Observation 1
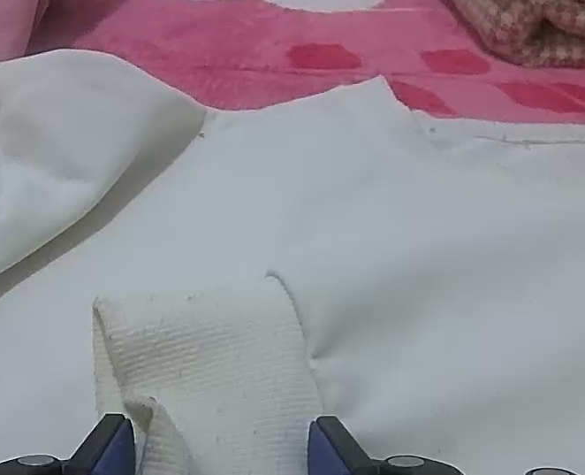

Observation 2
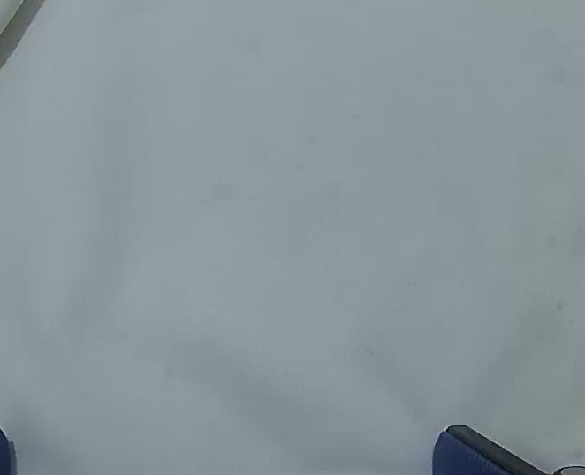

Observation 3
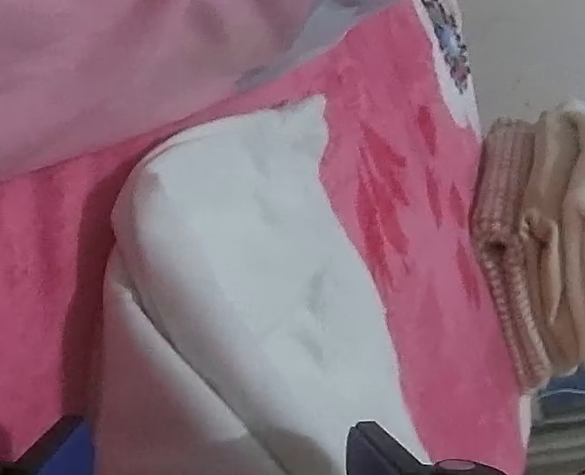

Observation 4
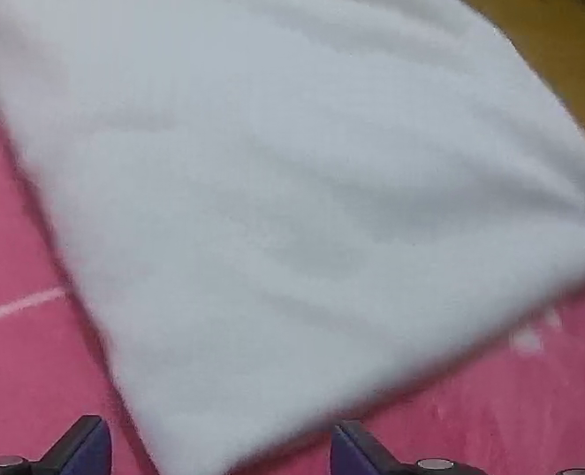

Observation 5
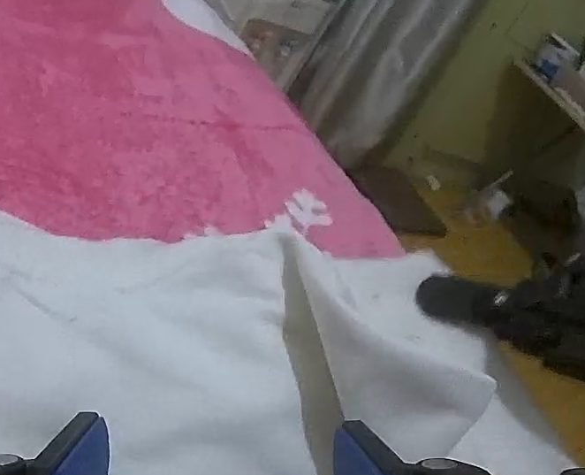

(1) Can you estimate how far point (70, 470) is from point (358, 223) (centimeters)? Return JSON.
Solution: {"result_cm": 28.1}
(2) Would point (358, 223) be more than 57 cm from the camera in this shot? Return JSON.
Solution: {"result": false}
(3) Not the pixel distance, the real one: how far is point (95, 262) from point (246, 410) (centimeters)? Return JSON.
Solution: {"result_cm": 6.0}
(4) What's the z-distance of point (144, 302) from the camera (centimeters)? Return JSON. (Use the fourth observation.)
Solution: {"result_cm": 18.6}
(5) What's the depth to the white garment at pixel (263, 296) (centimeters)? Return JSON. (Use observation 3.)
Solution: {"result_cm": 25.9}
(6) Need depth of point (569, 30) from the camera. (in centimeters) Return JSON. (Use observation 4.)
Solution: {"result_cm": 162.0}
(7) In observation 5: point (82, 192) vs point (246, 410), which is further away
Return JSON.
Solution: {"result": "point (82, 192)"}
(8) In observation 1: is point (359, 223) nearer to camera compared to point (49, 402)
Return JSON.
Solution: {"result": false}
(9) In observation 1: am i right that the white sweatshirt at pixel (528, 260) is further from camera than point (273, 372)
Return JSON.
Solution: {"result": true}
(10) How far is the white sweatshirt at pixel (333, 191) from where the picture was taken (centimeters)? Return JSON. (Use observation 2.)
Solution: {"result_cm": 18.1}
